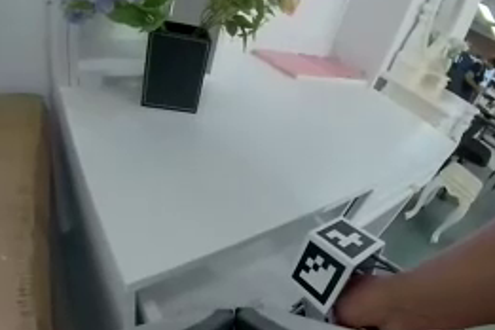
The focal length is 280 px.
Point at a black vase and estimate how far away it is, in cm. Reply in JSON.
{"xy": [175, 63], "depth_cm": 38.7}
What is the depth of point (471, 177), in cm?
149.6
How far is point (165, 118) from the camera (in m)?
0.414
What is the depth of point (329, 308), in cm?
28.1
